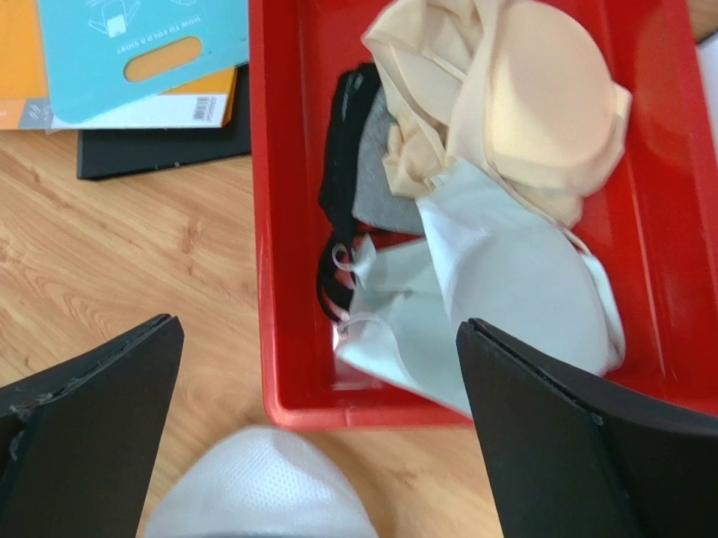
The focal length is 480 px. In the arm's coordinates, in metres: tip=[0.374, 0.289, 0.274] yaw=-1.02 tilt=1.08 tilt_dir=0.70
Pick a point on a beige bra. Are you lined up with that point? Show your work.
Beige bra: at (521, 101)
Spot straight below the gripper: (389, 338)
Gap right in the image ≈ 0.095 m
Gap up in the image ≈ 0.166 m
Image right, in the arm's axes = (cos(yaw), sin(yaw)) = (cos(-1.02), sin(-1.02)) = (0.523, -0.852)
Image up, in the arm's axes = (-sin(yaw), cos(yaw)) = (0.852, 0.523)
Move = gap right · image right + gap up · image up = 0.095 · (0.523, -0.852) + 0.166 · (0.852, 0.523) = (0.191, 0.006) m
Goal = tip + move = (0.374, 0.289) + (0.191, 0.006) = (0.565, 0.295) m
Length of the move = √(0.191² + 0.006²) = 0.191 m
Lined up (within 0.02 m)? 0.191 ≥ 0.02, so no
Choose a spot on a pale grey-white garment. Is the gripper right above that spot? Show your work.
Pale grey-white garment: at (521, 280)
Spot straight below the gripper: (389, 338)
Gap right in the image ≈ 0.087 m
Gap up in the image ≈ 0.038 m
Image right, in the arm's axes = (cos(yaw), sin(yaw)) = (cos(-1.02), sin(-1.02)) = (0.523, -0.852)
Image up, in the arm's axes = (-sin(yaw), cos(yaw)) = (0.852, 0.523)
Move = gap right · image right + gap up · image up = 0.087 · (0.523, -0.852) + 0.038 · (0.852, 0.523) = (0.078, -0.054) m
Goal = tip + move = (0.374, 0.289) + (0.078, -0.054) = (0.452, 0.235) m
Length of the move = √(0.078² + (-0.054)²) = 0.095 m
Lined up (within 0.02 m)? 0.095 ≥ 0.02, so no
